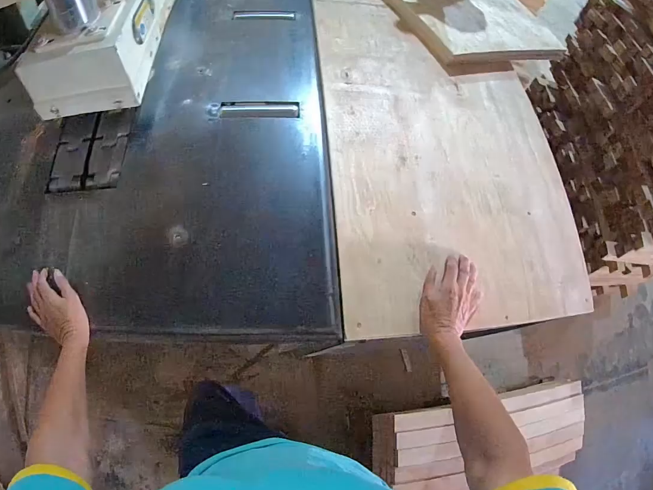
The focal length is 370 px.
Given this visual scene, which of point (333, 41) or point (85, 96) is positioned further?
point (333, 41)

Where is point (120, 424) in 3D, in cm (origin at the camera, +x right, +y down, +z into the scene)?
(-77.0, 68.0, 110.3)

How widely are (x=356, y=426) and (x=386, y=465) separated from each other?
0.812 ft

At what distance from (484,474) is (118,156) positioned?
77.6 centimetres

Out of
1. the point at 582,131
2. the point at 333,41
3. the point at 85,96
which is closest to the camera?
the point at 85,96

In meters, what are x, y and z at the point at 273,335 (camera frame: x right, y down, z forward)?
(-0.084, 0.145, 0.570)

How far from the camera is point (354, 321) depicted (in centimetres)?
58.8

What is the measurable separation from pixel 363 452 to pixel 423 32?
1403mm

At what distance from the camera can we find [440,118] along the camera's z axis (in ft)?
2.50

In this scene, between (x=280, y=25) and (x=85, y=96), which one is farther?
(x=280, y=25)

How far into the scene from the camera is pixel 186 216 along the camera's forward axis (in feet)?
1.96

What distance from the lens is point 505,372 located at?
1.42 metres

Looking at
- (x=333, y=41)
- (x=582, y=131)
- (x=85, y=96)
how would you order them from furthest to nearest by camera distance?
1. (x=582, y=131)
2. (x=333, y=41)
3. (x=85, y=96)

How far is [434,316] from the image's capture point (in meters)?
0.57

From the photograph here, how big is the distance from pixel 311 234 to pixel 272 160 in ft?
0.53

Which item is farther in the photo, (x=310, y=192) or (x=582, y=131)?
(x=582, y=131)

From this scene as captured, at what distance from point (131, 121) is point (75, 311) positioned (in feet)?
1.32

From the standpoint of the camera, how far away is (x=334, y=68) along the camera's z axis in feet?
2.51

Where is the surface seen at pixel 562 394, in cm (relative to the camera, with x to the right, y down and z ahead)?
(89.2, 55.0, 108.3)

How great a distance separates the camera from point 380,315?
592mm

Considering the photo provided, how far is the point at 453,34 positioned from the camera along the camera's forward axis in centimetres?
83.1

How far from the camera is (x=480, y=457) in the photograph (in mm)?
335

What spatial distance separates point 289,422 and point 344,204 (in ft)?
2.98
